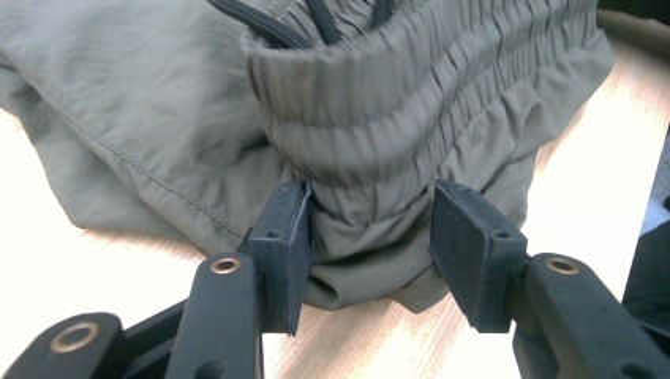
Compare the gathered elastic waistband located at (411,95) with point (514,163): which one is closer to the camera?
the gathered elastic waistband located at (411,95)
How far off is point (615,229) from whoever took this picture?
~17.1 cm
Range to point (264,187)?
~12.4 cm
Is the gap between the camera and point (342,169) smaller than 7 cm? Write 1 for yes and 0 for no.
0
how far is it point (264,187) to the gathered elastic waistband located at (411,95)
~6.0 cm
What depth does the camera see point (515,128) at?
~15.5 cm
